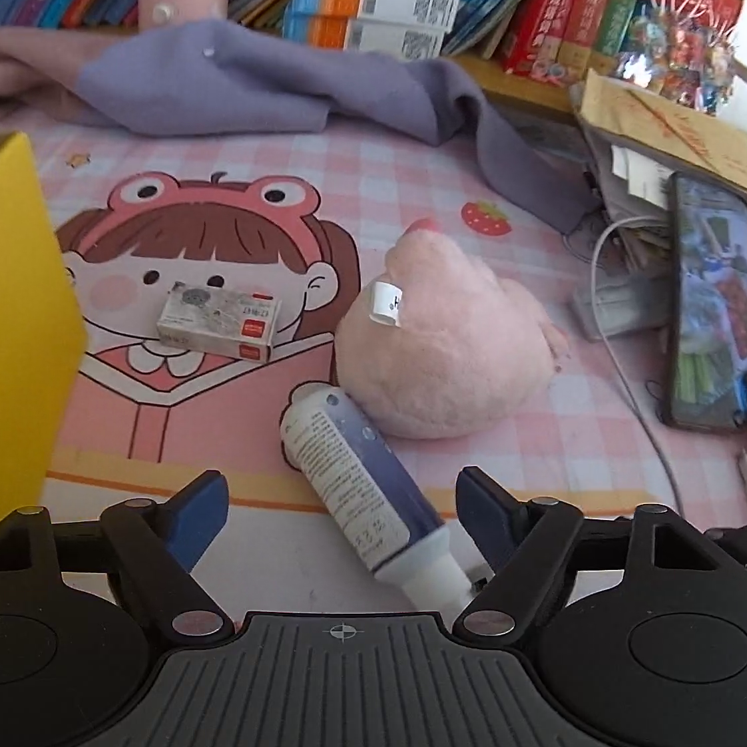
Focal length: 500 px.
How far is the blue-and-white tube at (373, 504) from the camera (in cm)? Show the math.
Actual size ~ 3.2 cm
Opposite edges: (340, 530), (411, 477)
Apparent size = sqrt((411 - 340)**2 + (530 - 477)**2) = 89 px
Depth = focal length * actual size / apparent size = 500 * 3.2 / 89 = 18.0 cm
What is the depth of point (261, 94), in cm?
33.4
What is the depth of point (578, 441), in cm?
23.1
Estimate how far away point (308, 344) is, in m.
0.242
